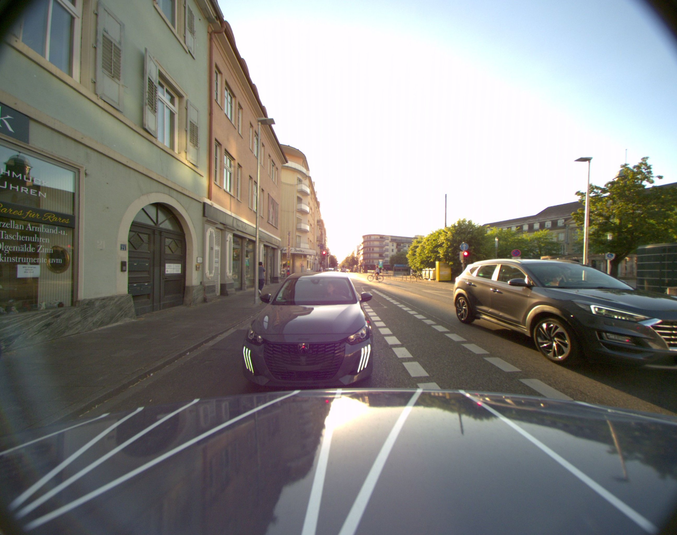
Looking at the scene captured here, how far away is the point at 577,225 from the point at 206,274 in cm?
2375

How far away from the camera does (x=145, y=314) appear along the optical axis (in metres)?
6.72

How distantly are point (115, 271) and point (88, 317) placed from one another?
3.79 feet

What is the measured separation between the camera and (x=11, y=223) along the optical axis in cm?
374

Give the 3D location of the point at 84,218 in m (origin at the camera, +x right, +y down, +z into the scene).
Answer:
(-5.22, -1.06, 4.86)

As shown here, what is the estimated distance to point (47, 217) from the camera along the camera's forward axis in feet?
15.1

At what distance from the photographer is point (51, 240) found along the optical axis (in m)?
4.40

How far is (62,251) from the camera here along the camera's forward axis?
15.2ft

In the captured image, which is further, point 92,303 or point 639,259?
point 639,259

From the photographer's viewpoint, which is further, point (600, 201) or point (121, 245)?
point (600, 201)

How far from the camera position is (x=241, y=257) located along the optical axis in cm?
1350

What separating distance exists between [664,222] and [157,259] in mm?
23277

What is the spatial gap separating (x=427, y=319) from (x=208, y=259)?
326 inches

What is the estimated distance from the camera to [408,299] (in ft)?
39.6

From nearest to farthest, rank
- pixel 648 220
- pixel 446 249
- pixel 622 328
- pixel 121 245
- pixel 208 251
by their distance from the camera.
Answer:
pixel 622 328 → pixel 121 245 → pixel 208 251 → pixel 648 220 → pixel 446 249

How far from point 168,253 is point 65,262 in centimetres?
377

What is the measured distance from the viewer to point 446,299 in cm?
1234

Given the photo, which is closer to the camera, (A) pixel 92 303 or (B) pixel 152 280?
(A) pixel 92 303

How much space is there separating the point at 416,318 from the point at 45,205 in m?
9.04

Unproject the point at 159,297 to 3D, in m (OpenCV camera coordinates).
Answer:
(-5.54, 0.85, 7.29)

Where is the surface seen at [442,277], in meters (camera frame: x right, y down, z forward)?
(12.34, 0.82, 28.54)

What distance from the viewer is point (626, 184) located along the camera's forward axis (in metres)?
14.5

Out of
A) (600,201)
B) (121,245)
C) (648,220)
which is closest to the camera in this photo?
(121,245)
